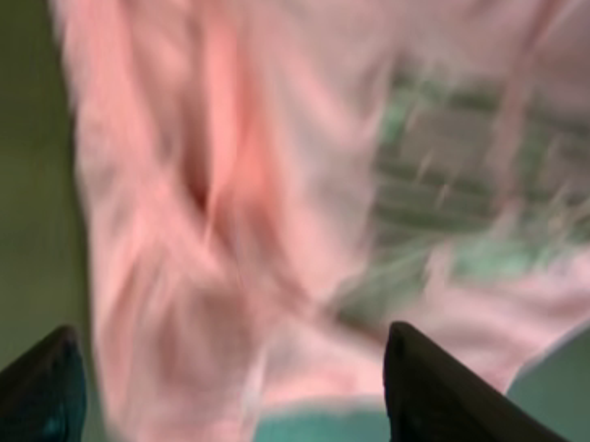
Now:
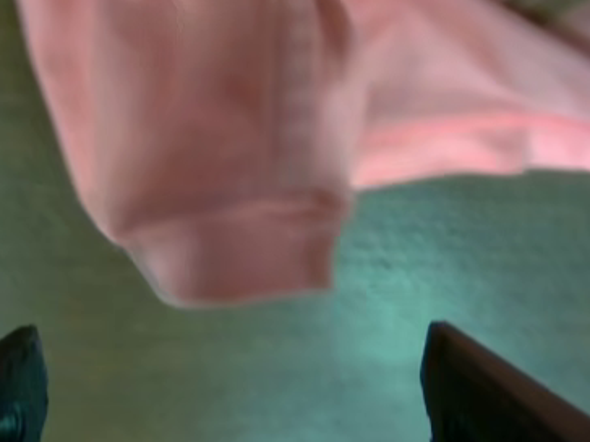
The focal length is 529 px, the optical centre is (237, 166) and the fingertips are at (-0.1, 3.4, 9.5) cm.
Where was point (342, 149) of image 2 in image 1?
[252, 401]
